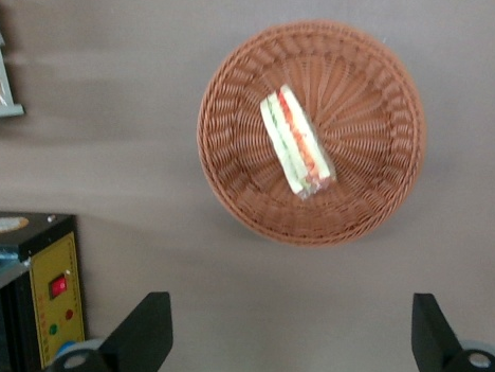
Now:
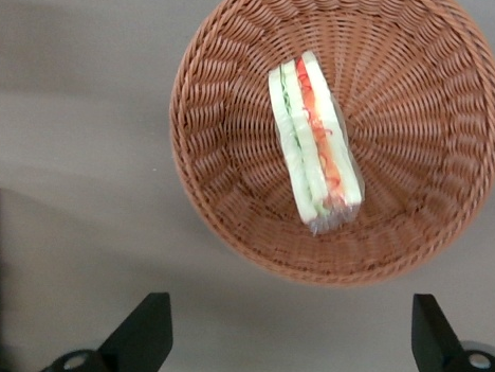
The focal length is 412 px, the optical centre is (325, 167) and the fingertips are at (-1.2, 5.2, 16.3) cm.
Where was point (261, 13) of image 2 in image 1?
[249, 64]
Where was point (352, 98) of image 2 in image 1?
[319, 111]
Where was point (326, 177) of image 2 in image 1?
[306, 164]
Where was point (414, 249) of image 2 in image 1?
[378, 210]
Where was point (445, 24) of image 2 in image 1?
[371, 55]
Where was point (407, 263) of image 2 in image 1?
[376, 220]
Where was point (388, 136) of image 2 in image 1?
[349, 134]
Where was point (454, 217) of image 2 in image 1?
[401, 183]
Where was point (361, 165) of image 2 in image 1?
[333, 158]
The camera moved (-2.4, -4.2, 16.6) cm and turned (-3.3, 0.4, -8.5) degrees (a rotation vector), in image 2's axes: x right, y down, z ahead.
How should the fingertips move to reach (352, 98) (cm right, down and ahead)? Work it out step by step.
In image 1: (319, 111)
Lens distortion: small
Corrected for the turn = (319, 111) rotated by (3.3, -0.4, 8.5) degrees = (326, 86)
Parallax in x = 326 - 352 = -26 px
Pixels from centre = 326 - 325 = 1 px
Depth = (focal length * move right - pixels from centre * move ahead) / parallax = (412 * (-2.4) - 1 * 16.6) / (-26) = (-988.8 - 16.6) / (-26) = -1005.4 / (-26) = 38.7 cm
Right of the camera = (x - centre x) * depth / focal length = (352 - 325) * 38.7 / 412 = 2.5 cm
Down from the camera = (y - centre y) * depth / focal length = (98 - 167) * 38.7 / 412 = -6.5 cm
From the fingertips = (right, down, depth) - fingertips = (2.5, -6.5, 38.7) - (-1.2, 5.2, 16.3) = (3.7, -11.7, 22.4) cm
If I closed now, would that point be between the fingertips? no
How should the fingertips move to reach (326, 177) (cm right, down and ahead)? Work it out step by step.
In image 1: (306, 164)
Lens distortion: small
Corrected for the turn = (306, 164) rotated by (3.3, -0.4, 8.5) degrees = (305, 137)
Parallax in y = 137 - 177 = -40 px
Pixels from centre = 137 - 167 = -30 px
Depth = (focal length * move down - pixels from centre * move ahead) / parallax = (412 * (-4.2) - (-30) * 16.6) / (-40) = (-1730.4 - (-498)) / (-40) = -1232.4 / (-40) = 30.8 cm
Right of the camera = (x - centre x) * depth / focal length = (326 - 325) * 30.8 / 412 = 0.1 cm
Down from the camera = (y - centre y) * depth / focal length = (177 - 167) * 30.8 / 412 = 0.7 cm
From the fingertips = (right, down, depth) - fingertips = (0.1, 0.7, 30.8) - (-1.2, 5.2, 16.3) = (1.3, -4.5, 14.5) cm
If I closed now, would that point be between the fingertips? no
